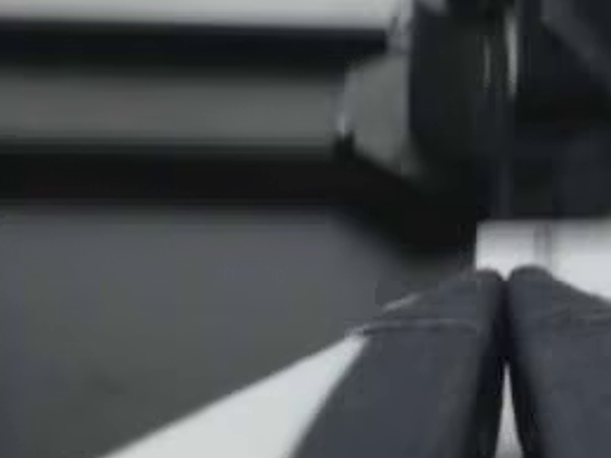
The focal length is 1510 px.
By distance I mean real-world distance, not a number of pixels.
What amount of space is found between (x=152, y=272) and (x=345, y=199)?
105 mm

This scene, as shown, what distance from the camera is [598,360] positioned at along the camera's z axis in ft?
0.298

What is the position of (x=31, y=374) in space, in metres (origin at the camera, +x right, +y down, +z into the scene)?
(-0.109, 0.059, 0.631)

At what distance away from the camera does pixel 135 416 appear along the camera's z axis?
23.70 inches

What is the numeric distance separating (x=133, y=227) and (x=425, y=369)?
64.3cm

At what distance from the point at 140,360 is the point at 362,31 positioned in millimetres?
315

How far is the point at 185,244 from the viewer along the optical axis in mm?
711

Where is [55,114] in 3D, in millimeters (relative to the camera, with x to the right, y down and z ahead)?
(-132, -61, 831)

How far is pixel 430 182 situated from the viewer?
723 millimetres

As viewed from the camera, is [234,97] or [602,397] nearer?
[602,397]

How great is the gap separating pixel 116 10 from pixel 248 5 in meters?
0.080

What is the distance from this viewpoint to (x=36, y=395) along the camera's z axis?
617mm

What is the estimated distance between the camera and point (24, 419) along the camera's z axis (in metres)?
0.605

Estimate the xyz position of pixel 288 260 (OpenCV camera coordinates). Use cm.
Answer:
(-0.7, 1.4, 69.1)

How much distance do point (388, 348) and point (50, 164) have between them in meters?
0.695

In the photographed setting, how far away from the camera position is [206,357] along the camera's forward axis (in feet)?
2.069

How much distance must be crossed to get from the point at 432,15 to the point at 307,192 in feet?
0.352

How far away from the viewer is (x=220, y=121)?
0.815m

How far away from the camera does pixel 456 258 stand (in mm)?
683
